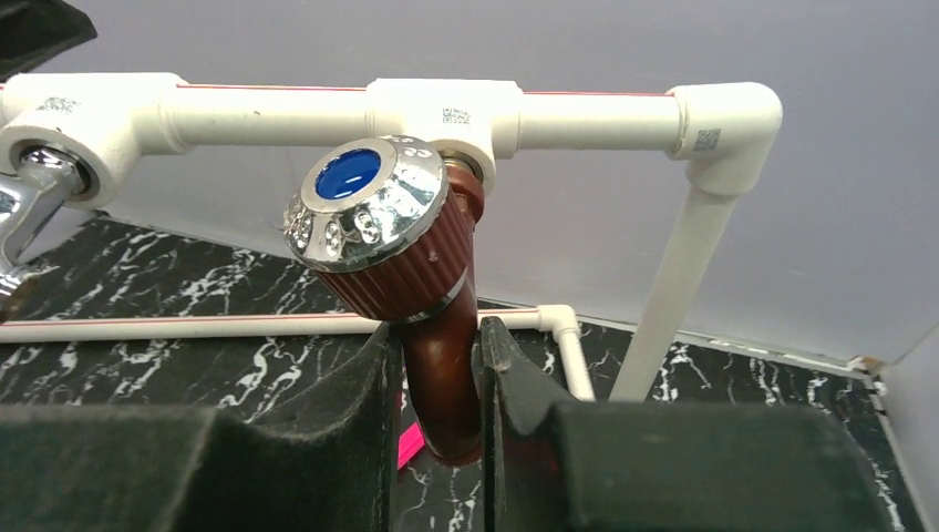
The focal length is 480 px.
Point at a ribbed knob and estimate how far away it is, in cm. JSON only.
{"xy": [377, 232], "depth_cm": 10.7}
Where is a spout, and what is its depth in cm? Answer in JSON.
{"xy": [47, 180], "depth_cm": 16.3}
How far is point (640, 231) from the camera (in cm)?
55.6
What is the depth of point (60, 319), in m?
0.594
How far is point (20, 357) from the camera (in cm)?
55.3
